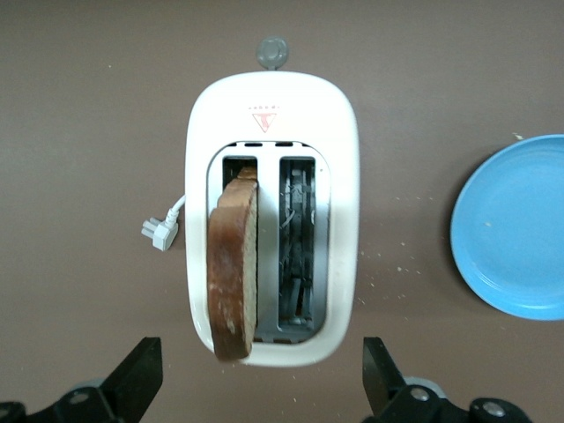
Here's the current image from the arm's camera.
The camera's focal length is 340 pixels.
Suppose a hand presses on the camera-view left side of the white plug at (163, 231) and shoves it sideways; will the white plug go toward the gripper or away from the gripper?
toward the gripper
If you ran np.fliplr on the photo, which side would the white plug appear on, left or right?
right
